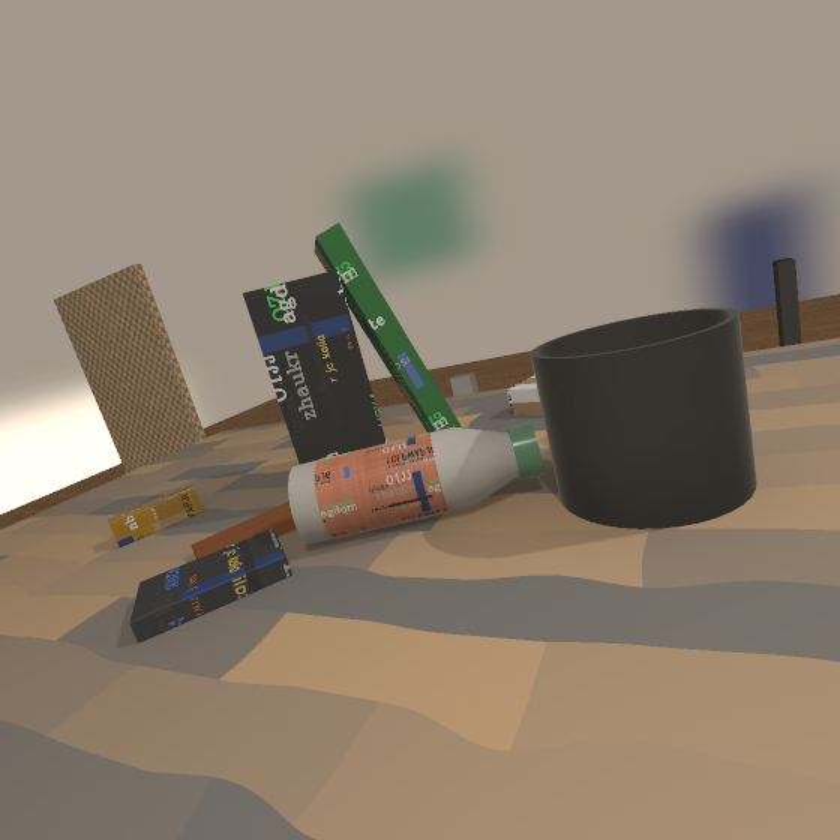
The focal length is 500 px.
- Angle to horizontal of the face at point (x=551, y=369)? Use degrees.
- 90 degrees.
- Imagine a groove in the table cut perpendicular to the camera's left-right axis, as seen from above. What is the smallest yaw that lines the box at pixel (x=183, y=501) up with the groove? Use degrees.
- 57 degrees.
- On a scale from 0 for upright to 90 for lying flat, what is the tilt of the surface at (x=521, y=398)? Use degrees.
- 0 degrees.
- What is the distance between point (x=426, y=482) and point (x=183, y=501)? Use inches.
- 9.2 inches.
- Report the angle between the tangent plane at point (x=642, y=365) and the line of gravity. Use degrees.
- 0 degrees.
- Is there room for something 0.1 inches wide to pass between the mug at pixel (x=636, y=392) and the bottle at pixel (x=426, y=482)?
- Yep.
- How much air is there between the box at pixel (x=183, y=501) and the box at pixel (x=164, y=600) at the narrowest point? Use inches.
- 4.7 inches.
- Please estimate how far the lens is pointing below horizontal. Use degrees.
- 13 degrees.
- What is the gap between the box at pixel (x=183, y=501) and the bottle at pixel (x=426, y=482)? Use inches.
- 5.6 inches.
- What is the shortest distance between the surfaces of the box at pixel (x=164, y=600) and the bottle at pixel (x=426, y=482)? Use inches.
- 0.4 inches.
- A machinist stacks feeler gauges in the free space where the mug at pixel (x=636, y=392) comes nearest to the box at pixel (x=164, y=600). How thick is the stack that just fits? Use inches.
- 5.7 inches.
